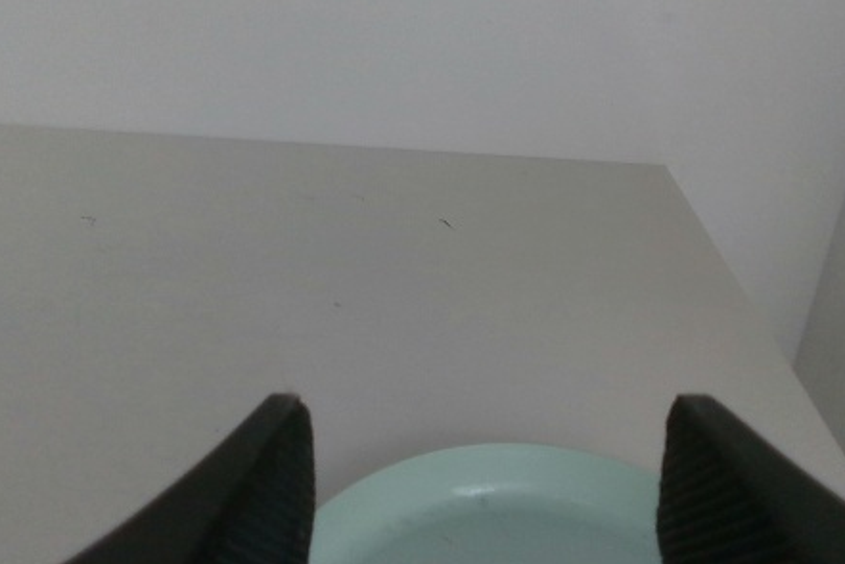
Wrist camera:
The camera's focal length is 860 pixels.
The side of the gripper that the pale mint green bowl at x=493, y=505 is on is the right.
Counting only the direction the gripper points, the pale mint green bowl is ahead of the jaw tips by 17.2 cm.
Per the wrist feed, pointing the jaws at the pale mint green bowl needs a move down.
